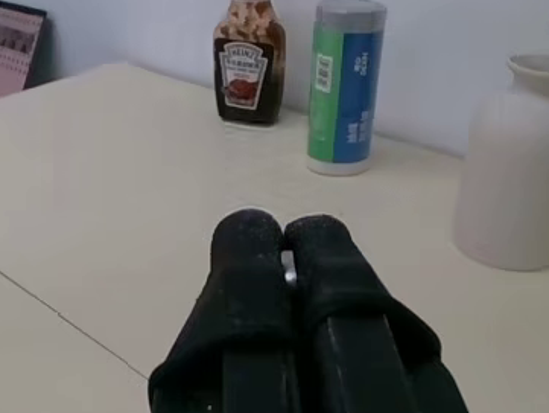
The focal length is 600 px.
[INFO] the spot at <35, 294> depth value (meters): 0.380
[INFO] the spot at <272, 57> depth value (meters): 0.617
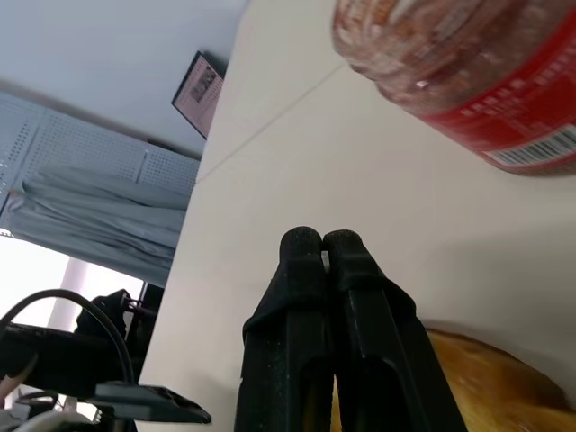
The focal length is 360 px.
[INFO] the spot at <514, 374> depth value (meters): 0.096
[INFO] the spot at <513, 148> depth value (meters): 0.102
